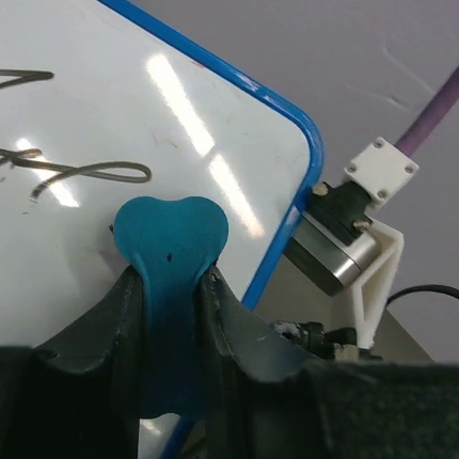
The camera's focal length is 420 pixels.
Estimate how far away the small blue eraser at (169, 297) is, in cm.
12.7
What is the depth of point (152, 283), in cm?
12.6
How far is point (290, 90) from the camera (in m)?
0.392
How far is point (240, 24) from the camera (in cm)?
40.1
